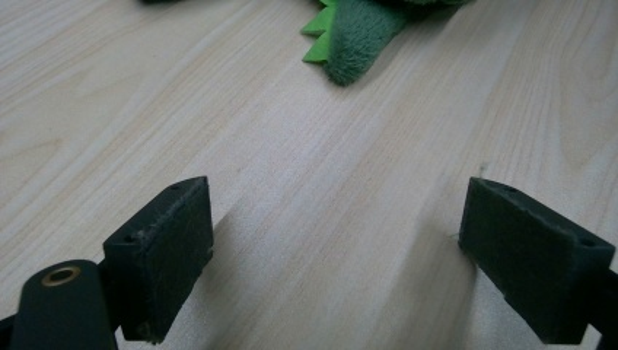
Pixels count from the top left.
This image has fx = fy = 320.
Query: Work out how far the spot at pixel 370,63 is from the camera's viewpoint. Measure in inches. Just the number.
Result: 5.2
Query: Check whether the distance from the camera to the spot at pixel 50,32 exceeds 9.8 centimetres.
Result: yes
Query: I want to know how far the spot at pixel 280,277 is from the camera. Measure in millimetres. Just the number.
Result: 96
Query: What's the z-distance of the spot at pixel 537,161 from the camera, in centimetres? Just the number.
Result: 11.6
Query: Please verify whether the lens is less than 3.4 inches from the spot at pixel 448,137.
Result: no
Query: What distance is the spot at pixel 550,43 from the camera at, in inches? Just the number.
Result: 5.8
